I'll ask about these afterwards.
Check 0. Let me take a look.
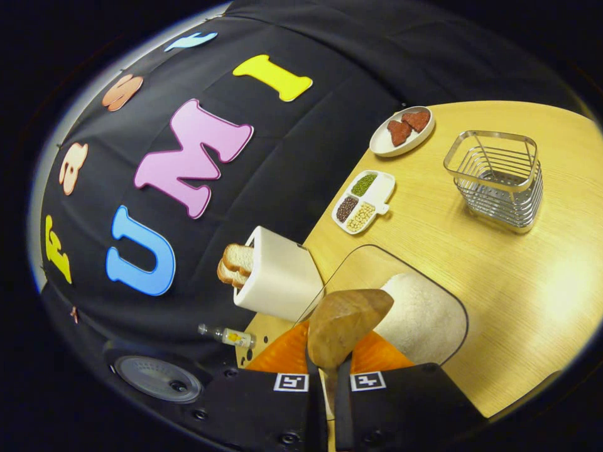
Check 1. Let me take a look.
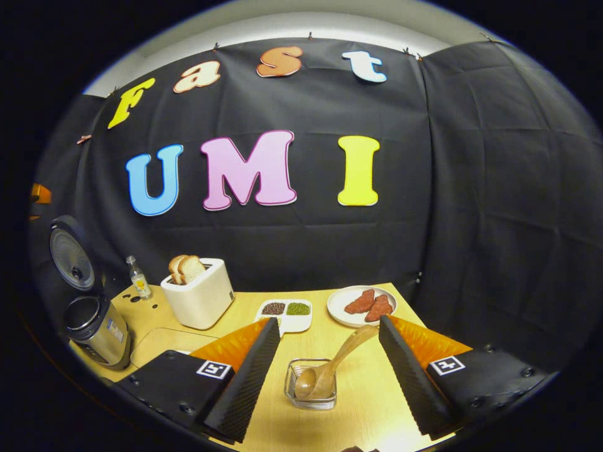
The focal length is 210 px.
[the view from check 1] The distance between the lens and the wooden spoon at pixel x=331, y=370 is 20.8 centimeters.
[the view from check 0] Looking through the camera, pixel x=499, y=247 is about 13.9 centimeters away.
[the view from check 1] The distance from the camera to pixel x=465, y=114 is 50.9 centimeters.
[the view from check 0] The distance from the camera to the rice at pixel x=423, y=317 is 17.6 centimeters.
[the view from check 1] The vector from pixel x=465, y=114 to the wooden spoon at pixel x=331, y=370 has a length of 107.0 centimeters.
